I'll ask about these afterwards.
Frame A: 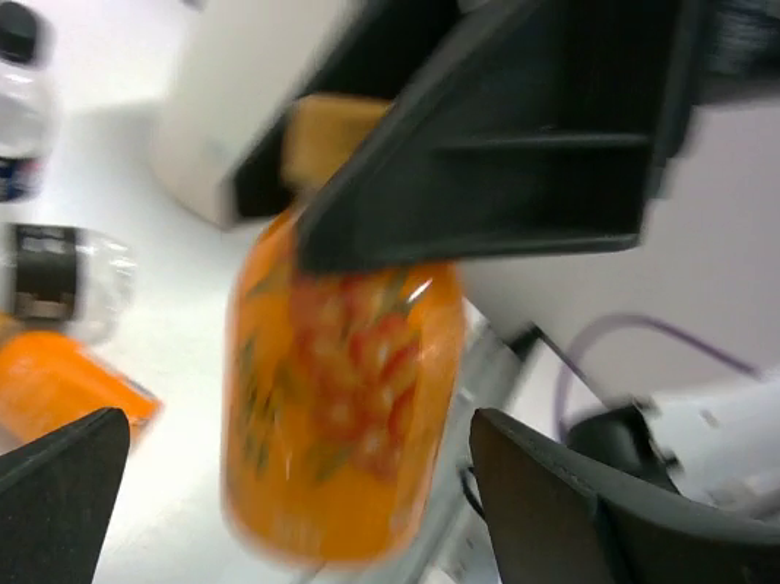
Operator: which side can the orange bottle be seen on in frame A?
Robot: left
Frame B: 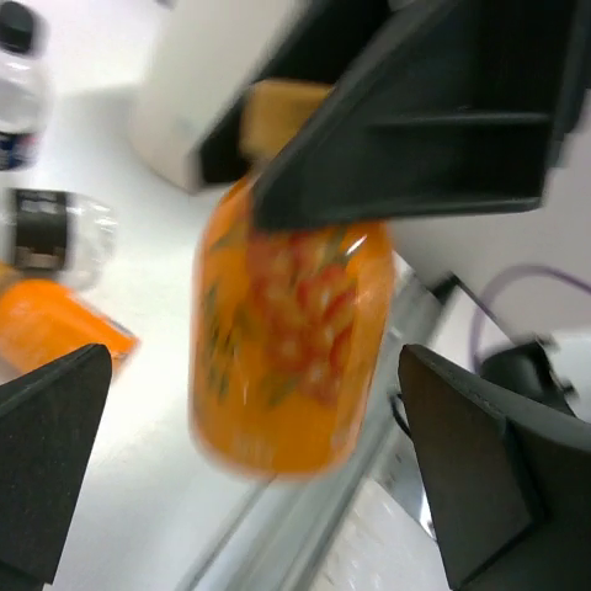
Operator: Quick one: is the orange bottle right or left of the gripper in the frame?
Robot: left
